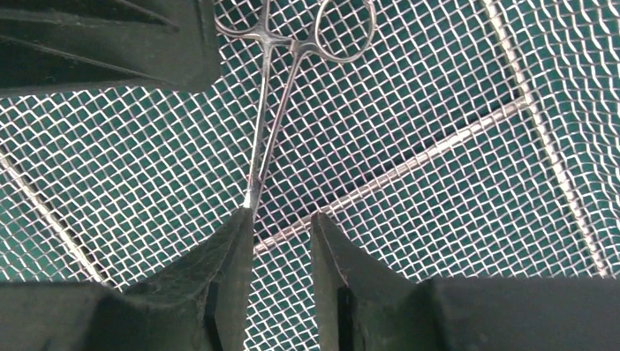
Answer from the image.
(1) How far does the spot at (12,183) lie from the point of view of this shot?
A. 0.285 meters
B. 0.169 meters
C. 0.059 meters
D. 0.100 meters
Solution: B
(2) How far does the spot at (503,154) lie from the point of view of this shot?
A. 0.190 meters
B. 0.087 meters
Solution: A
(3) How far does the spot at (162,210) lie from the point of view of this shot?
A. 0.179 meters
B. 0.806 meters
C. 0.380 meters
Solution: A
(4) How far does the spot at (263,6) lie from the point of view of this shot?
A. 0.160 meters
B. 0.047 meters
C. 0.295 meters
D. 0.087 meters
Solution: A
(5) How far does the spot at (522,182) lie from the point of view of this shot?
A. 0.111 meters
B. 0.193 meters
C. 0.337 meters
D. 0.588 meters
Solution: B
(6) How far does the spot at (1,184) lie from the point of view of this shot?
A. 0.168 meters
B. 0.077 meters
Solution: A
